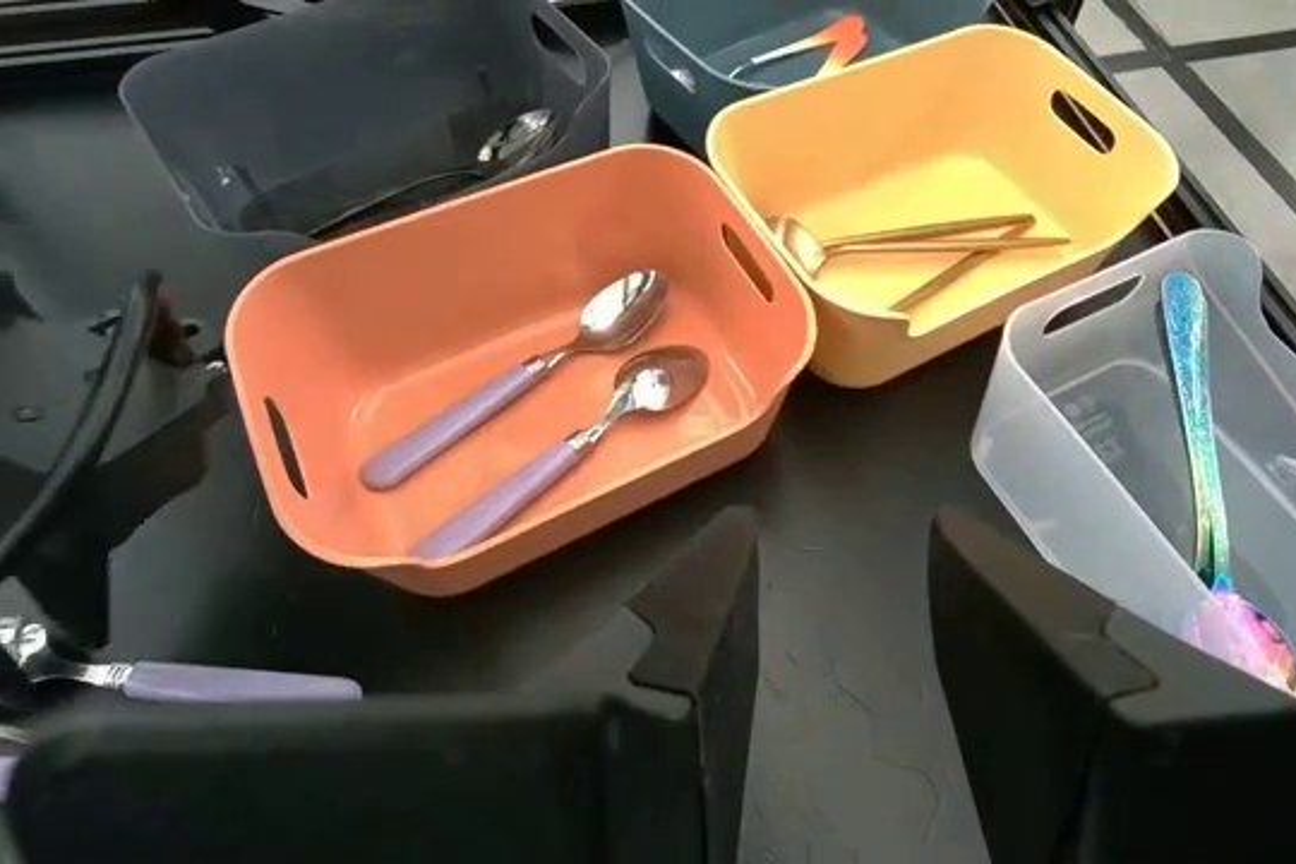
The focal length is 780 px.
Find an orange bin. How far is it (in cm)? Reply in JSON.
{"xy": [313, 361], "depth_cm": 33.3}
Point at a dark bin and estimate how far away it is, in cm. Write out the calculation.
Position in the image: (214, 109)
Edges: (163, 163), (590, 41)
Size in the image = √((590 - 163)² + (163 - 41)²) = 444 px
Actual size ≈ 21.2 cm
Depth = focal length · actual size / size in the image = 780 · 21.2 / 444 = 37.2 cm
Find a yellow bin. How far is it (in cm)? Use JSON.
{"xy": [1126, 166], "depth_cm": 39.3}
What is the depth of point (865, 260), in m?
0.43
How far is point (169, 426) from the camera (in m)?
0.22
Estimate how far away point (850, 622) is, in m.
0.33
